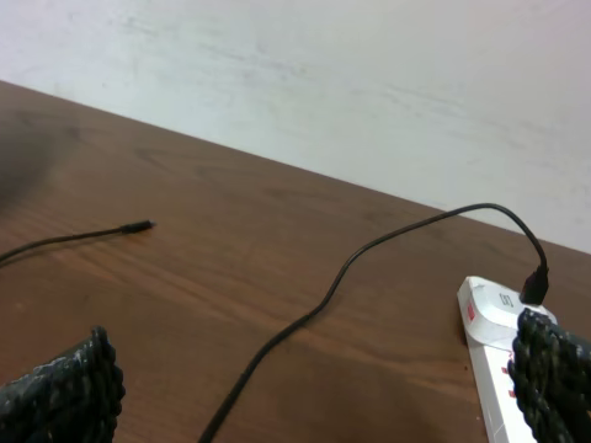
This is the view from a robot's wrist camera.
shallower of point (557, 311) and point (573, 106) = point (557, 311)
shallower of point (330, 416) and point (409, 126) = point (330, 416)
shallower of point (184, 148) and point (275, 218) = point (275, 218)
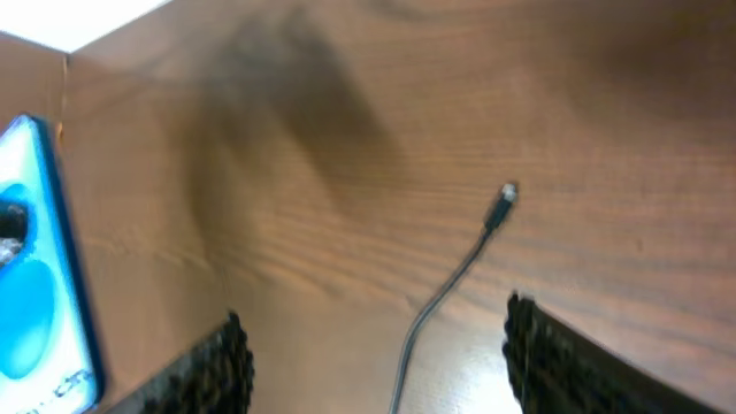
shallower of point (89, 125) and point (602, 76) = point (602, 76)
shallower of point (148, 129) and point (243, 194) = point (243, 194)
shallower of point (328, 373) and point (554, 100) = point (554, 100)
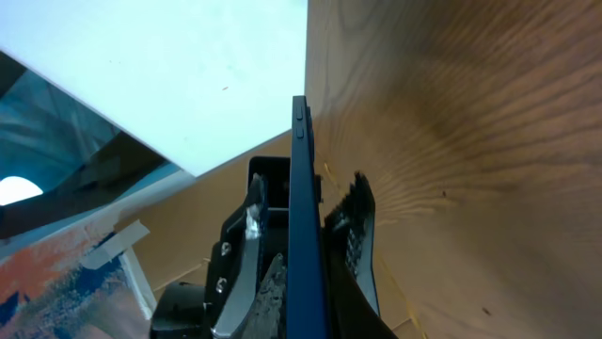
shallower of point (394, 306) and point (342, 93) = point (342, 93)
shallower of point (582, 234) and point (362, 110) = point (582, 234)
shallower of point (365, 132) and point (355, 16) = point (355, 16)
